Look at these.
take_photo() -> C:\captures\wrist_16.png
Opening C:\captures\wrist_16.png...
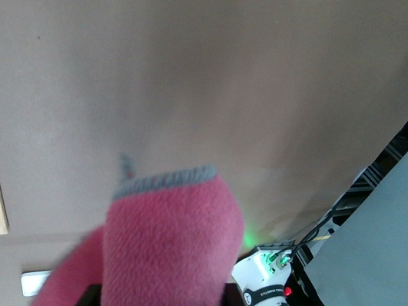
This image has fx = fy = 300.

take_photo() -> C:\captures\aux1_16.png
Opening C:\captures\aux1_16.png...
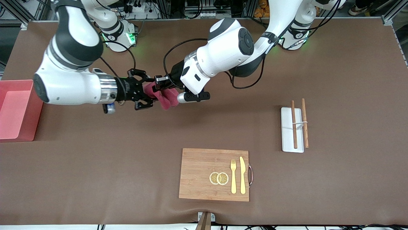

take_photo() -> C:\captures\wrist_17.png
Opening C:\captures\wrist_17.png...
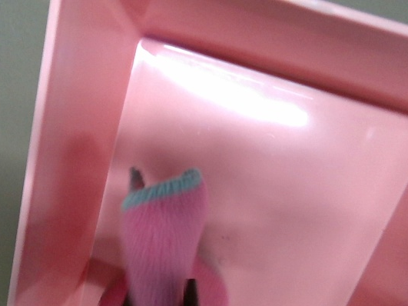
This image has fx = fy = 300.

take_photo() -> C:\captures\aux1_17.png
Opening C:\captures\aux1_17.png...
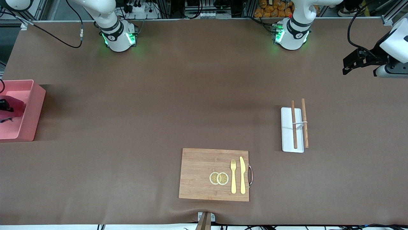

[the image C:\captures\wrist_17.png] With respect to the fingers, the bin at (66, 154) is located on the left.
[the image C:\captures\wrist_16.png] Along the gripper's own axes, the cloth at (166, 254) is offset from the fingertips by 0.1 inches to the right, 1.4 inches up and 1.4 inches back.
